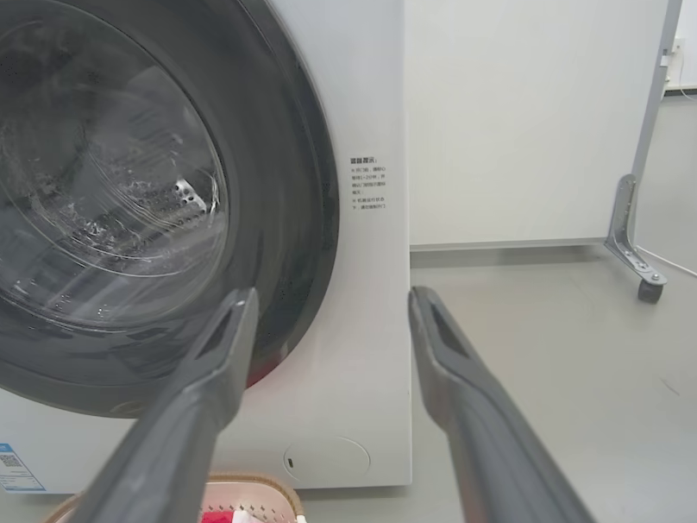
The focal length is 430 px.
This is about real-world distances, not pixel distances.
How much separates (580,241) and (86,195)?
1.08m

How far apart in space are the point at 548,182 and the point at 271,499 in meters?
0.92

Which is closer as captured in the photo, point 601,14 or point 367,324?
point 367,324

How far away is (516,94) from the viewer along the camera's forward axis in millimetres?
951

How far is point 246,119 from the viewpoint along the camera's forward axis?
0.35 meters

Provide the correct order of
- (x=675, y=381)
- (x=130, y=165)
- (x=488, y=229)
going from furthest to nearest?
1. (x=488, y=229)
2. (x=675, y=381)
3. (x=130, y=165)

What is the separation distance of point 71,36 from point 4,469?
1.874 feet

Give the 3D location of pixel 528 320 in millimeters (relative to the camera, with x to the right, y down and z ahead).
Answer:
(406, 134, 959)

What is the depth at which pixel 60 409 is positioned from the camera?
45.9 centimetres

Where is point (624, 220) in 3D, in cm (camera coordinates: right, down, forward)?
(68.1, -10.1, 105.5)

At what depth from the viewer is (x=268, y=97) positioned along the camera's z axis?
333 mm

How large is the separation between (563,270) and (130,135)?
1094 millimetres

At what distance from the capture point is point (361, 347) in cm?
46.5

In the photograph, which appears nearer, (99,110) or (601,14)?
(99,110)

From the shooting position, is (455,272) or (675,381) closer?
(675,381)

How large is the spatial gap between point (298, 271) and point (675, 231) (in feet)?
4.45

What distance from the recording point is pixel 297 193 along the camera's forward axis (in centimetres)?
36.9

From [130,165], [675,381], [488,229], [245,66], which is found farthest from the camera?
[488,229]

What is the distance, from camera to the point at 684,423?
0.66m

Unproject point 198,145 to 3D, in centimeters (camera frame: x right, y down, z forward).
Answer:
(-13.4, -10.4, 39.0)

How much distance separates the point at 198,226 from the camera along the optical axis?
1.450 ft

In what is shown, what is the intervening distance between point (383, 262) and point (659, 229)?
4.165 feet

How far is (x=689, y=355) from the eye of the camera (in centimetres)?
80.6
